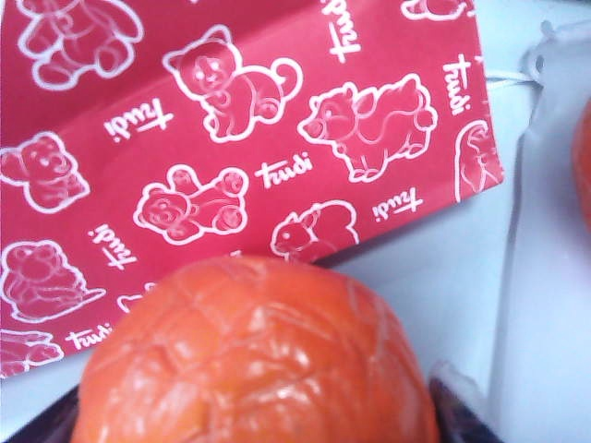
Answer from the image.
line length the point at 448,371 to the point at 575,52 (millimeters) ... 135
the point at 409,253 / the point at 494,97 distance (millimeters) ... 73
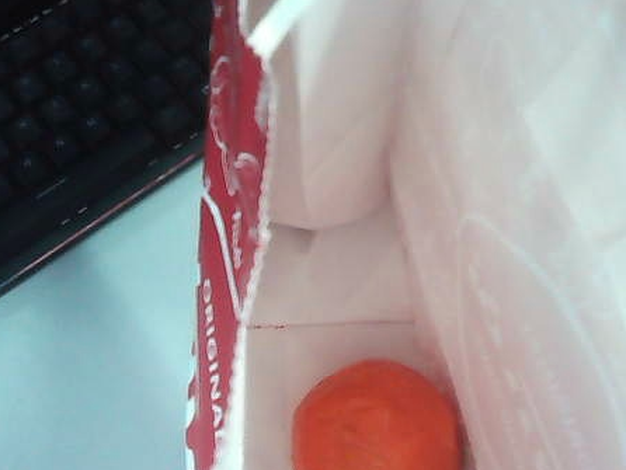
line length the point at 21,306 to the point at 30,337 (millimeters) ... 18
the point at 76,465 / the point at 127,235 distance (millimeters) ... 124
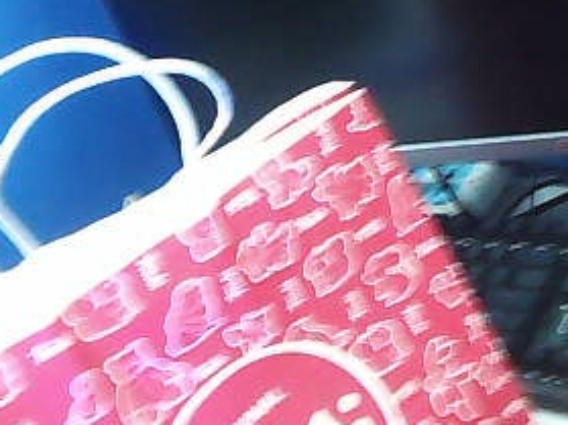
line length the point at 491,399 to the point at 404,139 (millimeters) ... 223
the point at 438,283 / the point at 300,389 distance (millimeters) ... 78
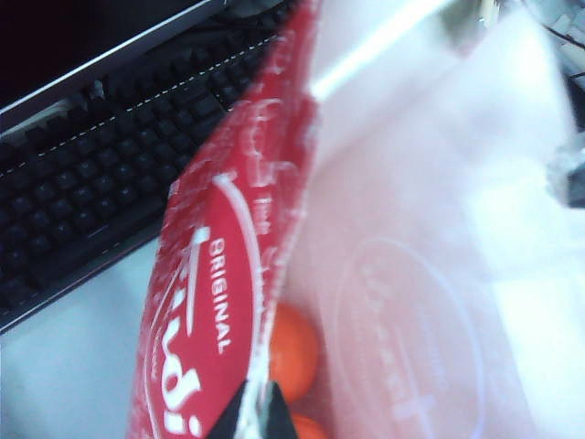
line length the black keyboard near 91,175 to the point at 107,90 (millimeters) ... 90
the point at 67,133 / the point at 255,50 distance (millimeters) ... 207
